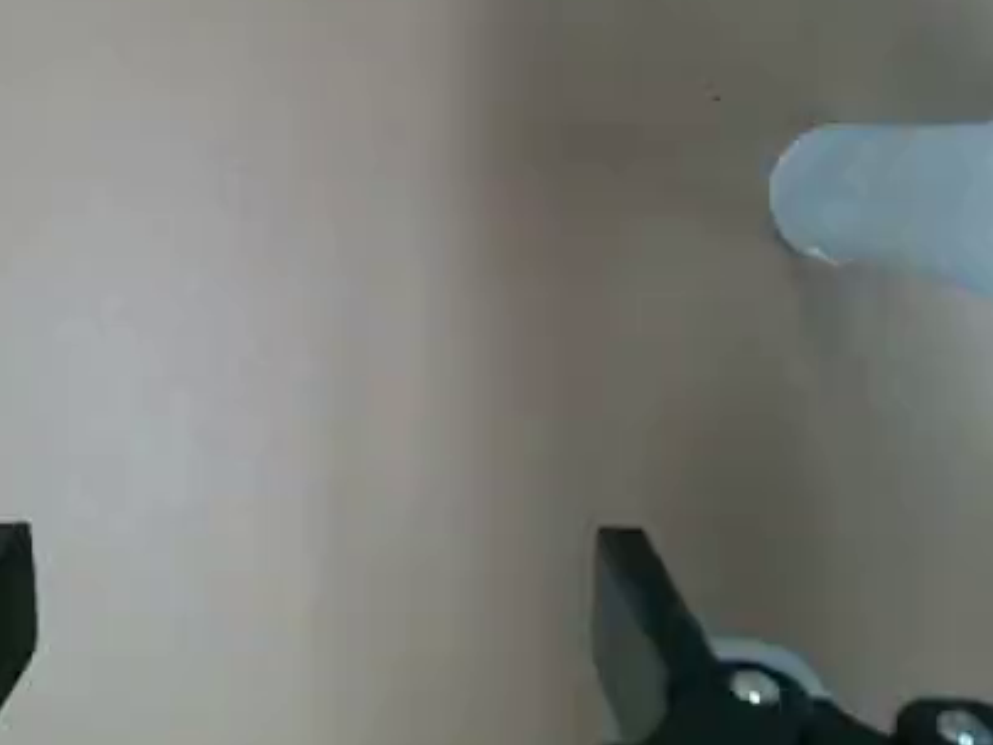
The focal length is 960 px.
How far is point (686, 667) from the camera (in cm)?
10.4
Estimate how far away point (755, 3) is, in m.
0.591
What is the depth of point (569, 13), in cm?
58.9
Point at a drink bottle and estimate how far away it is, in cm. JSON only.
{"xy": [969, 212], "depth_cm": 40.9}
